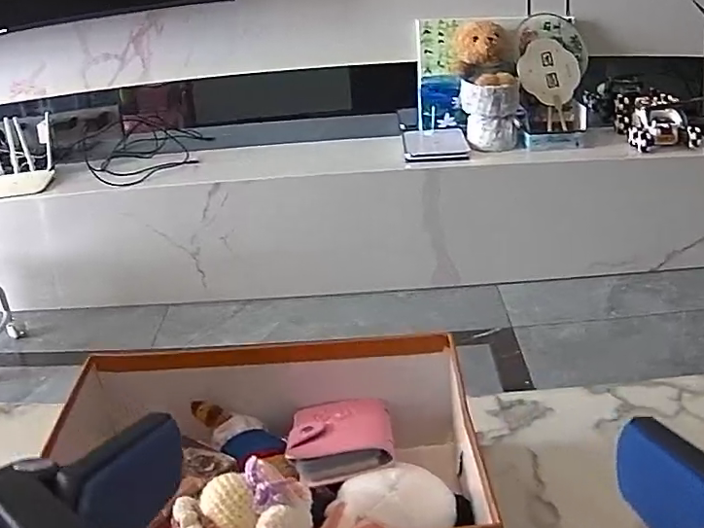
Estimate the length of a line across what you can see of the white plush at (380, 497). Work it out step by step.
Physical size ≈ 7.9 cm
Edges: (336, 497), (454, 497)
Apparent size = 454 − 336 = 118 px
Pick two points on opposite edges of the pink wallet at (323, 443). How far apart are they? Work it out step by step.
Physical size ≈ 7.8 cm
Edges: (285, 451), (392, 430)
Apparent size = √((392 − 285)² + (451 − 430)²) = 109 px
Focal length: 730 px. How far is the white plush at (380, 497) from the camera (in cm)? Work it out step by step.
Distance from the camera = focal length × physical size / apparent size = 730 × 7.9 / 118 = 48.9 cm
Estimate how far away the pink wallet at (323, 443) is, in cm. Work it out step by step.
Distance from the camera = focal length × physical size / apparent size = 730 × 7.8 / 109 = 52.2 cm
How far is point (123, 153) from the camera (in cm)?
178.4
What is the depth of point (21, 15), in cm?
152.5
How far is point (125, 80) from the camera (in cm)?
172.8
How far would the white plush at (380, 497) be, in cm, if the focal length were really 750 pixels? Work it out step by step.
Distance from the camera = focal length × physical size / apparent size = 750 × 7.9 / 118 = 50.2 cm
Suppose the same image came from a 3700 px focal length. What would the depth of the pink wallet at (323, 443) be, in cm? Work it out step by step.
Distance from the camera = focal length × physical size / apparent size = 3700 × 7.8 / 109 = 264.8 cm
